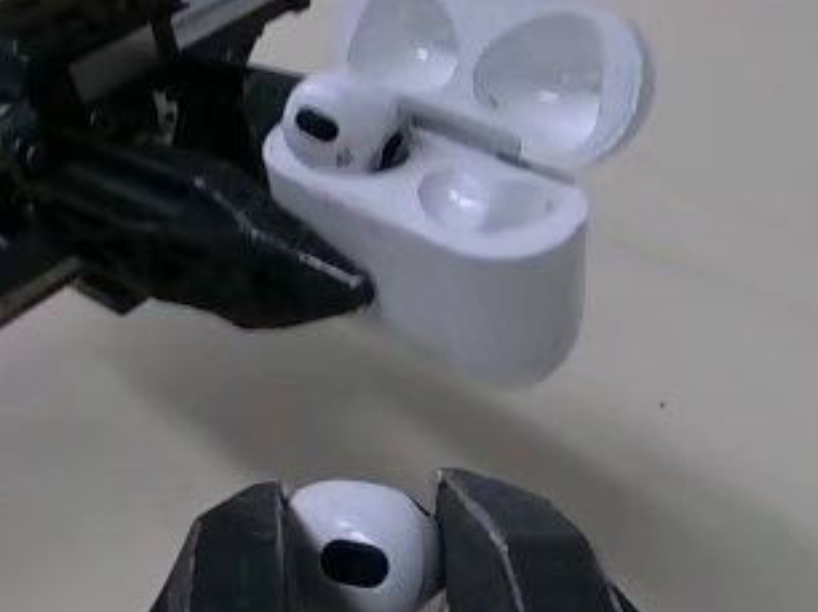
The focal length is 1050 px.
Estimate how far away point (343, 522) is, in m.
0.095
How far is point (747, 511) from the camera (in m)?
0.261
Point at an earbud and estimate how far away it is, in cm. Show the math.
Location: (343, 124)
Edge pixels: (284, 122), (407, 122)
Apparent span = 407 - 284 = 123 px
True span ≈ 2.0 cm
Depth = focal length * true span / apparent span = 1050 * 2.0 / 123 = 17.1 cm
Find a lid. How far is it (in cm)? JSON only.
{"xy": [522, 70], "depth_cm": 16.1}
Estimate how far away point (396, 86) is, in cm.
17.2
